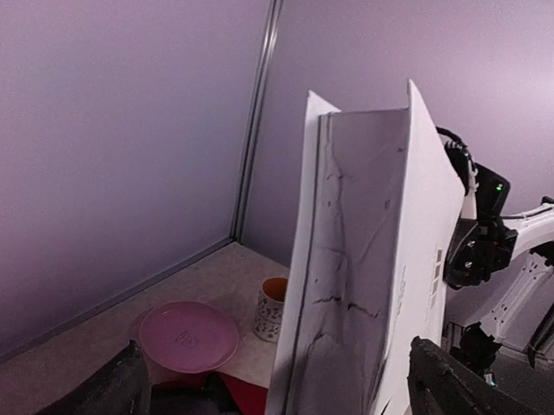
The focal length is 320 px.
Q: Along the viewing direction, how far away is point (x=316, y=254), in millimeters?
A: ~115 mm.
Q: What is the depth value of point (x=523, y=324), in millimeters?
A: ~660 mm.
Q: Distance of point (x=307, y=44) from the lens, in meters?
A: ~0.804 m.
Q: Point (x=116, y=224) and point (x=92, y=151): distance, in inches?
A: ~6.9 in.
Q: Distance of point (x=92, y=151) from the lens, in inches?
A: ~20.2 in.
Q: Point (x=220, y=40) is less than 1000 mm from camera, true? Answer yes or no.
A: Yes.
